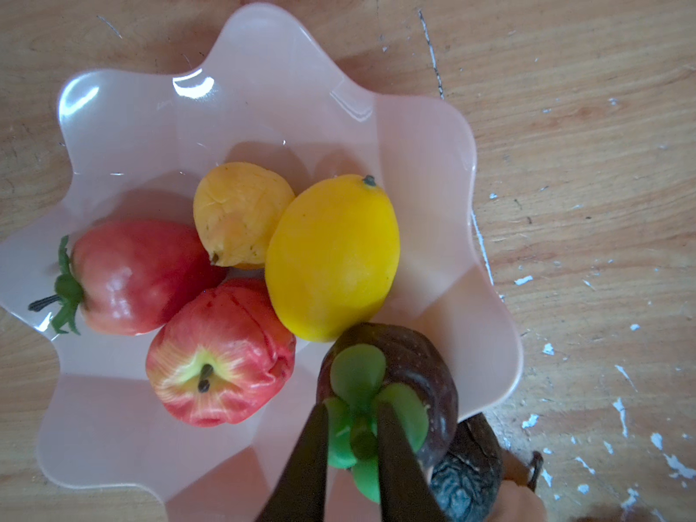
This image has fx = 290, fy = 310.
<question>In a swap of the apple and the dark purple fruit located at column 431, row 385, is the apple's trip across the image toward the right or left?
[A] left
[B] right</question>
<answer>B</answer>
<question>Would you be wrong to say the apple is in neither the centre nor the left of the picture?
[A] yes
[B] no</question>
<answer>A</answer>
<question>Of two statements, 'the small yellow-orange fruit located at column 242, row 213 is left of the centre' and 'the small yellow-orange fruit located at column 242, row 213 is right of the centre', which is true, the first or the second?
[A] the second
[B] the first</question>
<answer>B</answer>
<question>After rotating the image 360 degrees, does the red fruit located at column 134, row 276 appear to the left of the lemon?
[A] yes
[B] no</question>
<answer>A</answer>
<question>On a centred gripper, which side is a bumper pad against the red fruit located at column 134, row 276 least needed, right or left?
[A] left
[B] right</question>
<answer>B</answer>
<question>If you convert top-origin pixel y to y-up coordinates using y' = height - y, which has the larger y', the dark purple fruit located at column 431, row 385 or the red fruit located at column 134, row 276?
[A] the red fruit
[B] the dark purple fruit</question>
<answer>A</answer>
